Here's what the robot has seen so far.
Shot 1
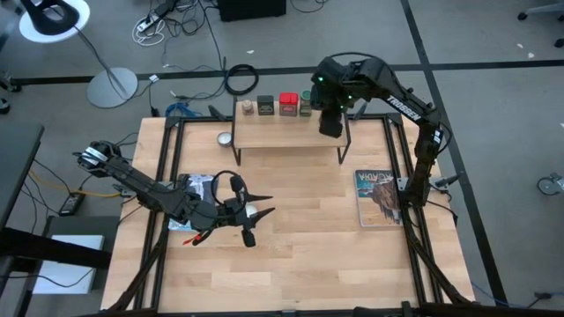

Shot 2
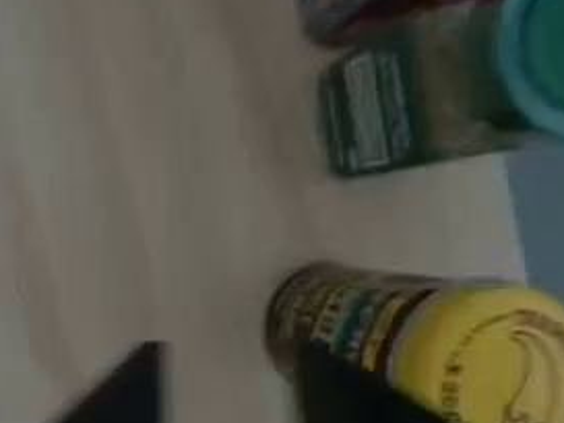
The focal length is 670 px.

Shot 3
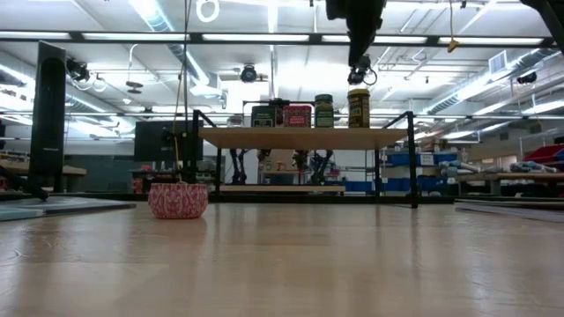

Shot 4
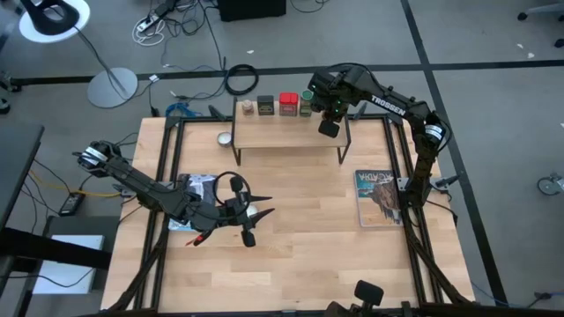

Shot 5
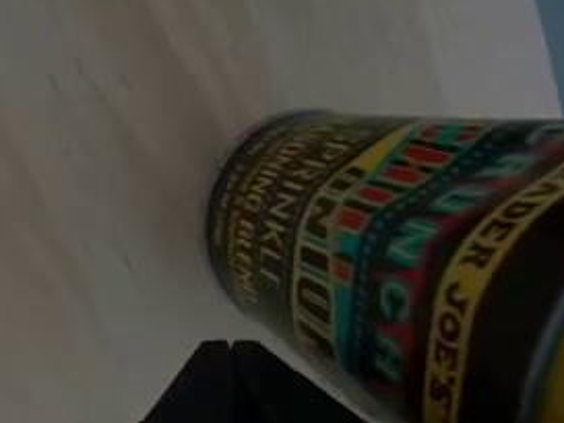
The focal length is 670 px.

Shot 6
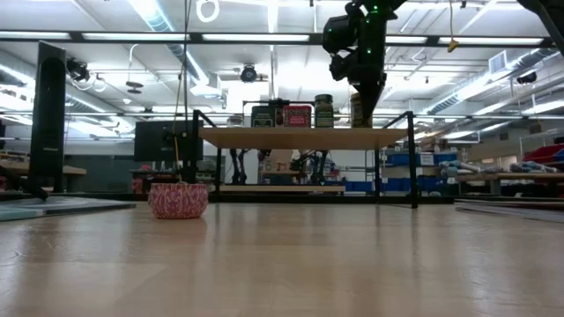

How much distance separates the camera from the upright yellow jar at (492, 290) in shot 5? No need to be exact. 8 centimeters
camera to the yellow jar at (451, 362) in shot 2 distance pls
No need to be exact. 16 centimeters
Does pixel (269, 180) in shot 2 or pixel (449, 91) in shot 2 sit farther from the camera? pixel (269, 180) in shot 2
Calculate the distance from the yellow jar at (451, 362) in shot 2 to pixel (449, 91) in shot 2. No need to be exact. 7 centimeters
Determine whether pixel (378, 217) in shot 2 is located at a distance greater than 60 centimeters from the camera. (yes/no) no
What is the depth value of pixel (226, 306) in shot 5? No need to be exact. 15 centimeters
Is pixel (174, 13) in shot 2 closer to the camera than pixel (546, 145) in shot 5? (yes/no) no
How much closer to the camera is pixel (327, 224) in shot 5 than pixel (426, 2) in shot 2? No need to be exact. 11 centimeters
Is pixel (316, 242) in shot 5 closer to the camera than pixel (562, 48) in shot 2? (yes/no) yes
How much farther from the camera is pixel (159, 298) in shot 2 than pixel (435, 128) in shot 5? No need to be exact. 13 centimeters
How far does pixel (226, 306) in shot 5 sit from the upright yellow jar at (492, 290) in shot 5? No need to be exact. 8 centimeters
